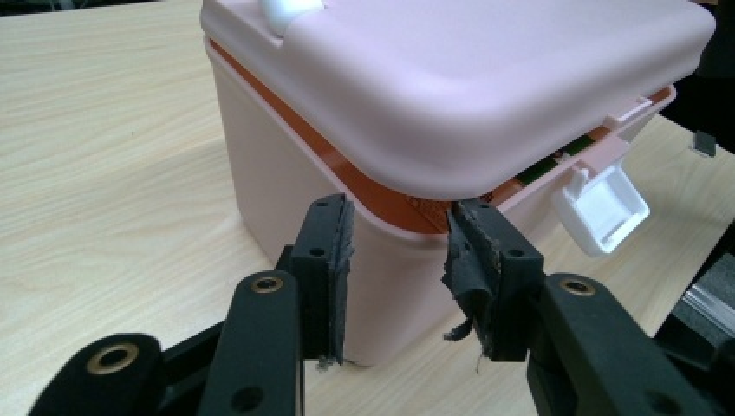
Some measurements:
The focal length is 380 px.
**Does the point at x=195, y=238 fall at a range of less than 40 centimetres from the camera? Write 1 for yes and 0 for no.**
1

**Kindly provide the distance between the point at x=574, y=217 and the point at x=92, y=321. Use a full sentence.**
In the real scene, the point at x=574, y=217 and the point at x=92, y=321 are separated by 25 centimetres, point to point.

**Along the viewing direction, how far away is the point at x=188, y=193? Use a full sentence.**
The depth at the point at x=188, y=193 is 27 centimetres.

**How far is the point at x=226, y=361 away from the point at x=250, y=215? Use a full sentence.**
The distance of the point at x=226, y=361 from the point at x=250, y=215 is about 19 centimetres.

